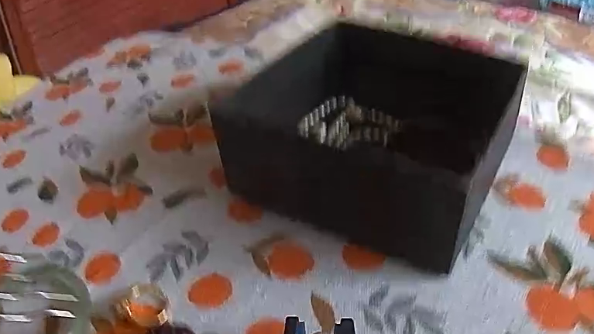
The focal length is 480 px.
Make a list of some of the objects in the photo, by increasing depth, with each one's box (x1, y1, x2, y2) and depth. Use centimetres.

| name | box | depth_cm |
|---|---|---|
| black open box | [210, 22, 526, 274] | 19.0 |
| gold ring | [113, 283, 170, 329] | 20.6 |
| beaded bracelet | [297, 95, 402, 150] | 29.2 |

